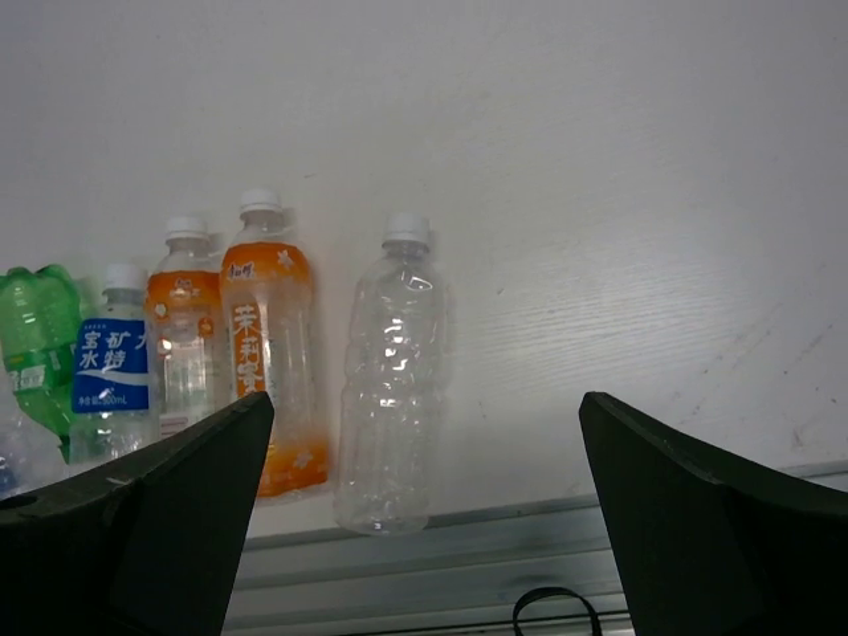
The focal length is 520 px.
Query: If the camera photo were rotated 360 degrees, which side of the green bottle at column 40, row 304 would the white cap at column 407, row 225 appear on: left or right? Format: JSON
Result: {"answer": "right"}
Query: If the frame were rotated by one half-turn, where would the green bottle at column 40, row 304 sit relative to the white cap at column 407, row 225, right or left? Format: JSON
Result: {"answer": "right"}
